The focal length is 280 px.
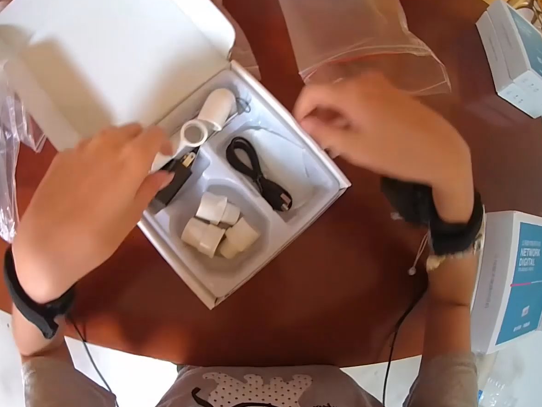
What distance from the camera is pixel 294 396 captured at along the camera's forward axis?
0.227m

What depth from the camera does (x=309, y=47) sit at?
10.89 inches

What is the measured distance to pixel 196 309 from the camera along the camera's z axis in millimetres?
303

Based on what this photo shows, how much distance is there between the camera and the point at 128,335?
11.08 inches

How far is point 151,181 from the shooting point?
18.6 centimetres

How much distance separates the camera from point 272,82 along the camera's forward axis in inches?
12.26

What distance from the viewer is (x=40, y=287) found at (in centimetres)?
10.9

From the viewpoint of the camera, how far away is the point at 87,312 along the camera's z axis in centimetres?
26.7

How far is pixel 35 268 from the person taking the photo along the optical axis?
107 millimetres
